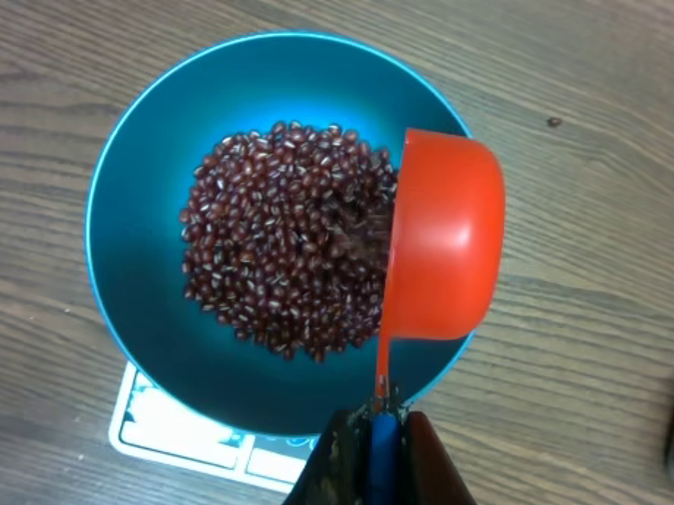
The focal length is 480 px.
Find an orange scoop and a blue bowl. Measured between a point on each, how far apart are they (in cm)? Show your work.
Orange scoop: at (446, 249), depth: about 11.6 cm
Blue bowl: at (312, 78), depth: about 22.0 cm
Difference in the image plane: about 9.6 cm
Depth difference = 22.0 - 11.6 = 10.4 cm
Total distance = sqrt(difference in the image plane^2 + depth difference^2) = sqrt(9.6^2 + 10.4^2) = 14.2 cm
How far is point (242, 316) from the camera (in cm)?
24.2
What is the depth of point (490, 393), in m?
0.315
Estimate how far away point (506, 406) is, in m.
0.316
